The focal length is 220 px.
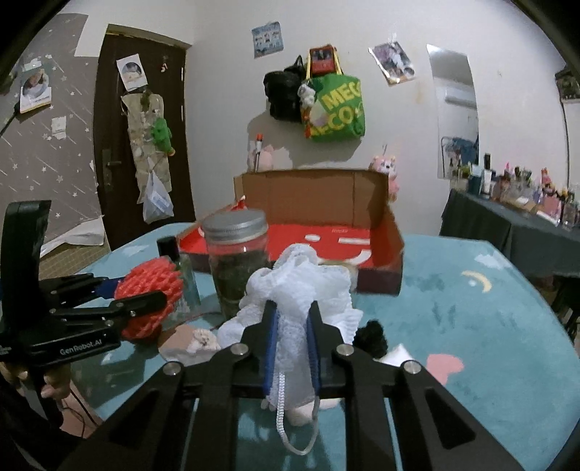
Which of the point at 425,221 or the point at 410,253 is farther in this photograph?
the point at 425,221

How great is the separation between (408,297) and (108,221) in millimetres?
1385

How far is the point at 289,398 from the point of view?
0.099 m

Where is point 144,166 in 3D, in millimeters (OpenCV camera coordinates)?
(-906, -531, 1093)

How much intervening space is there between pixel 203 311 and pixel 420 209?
128.3 centimetres

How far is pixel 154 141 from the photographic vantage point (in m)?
1.111

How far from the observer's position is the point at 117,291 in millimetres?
158

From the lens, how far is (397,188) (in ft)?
3.619

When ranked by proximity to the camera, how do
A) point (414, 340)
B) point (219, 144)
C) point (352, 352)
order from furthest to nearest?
1. point (219, 144)
2. point (414, 340)
3. point (352, 352)

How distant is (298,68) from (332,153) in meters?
0.572

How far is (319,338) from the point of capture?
0.270ft

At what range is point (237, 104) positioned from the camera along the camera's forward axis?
1.220m

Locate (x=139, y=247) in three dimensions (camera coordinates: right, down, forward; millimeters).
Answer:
(-403, -12, 495)

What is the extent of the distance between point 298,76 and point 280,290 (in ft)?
4.052

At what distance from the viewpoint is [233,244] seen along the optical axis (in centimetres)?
17.0

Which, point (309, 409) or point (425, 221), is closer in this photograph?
point (309, 409)

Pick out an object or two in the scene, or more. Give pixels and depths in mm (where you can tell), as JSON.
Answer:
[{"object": "open cardboard box", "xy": [312, 235], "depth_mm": 476}, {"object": "round table", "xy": [490, 307]}, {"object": "white mesh bath pouf", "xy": [300, 290]}]

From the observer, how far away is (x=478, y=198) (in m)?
0.775
